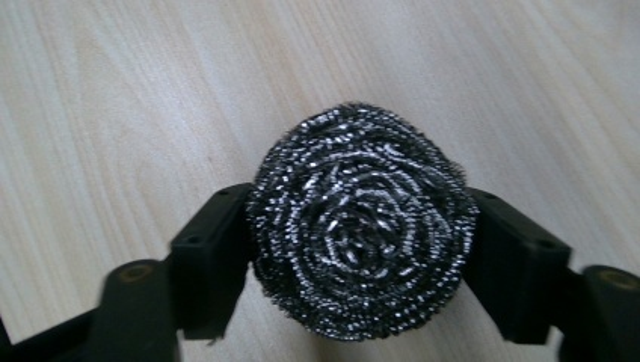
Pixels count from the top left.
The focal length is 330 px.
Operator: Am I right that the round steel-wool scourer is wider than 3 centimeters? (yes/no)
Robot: yes
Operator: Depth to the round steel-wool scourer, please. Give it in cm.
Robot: around 6.3 centimeters
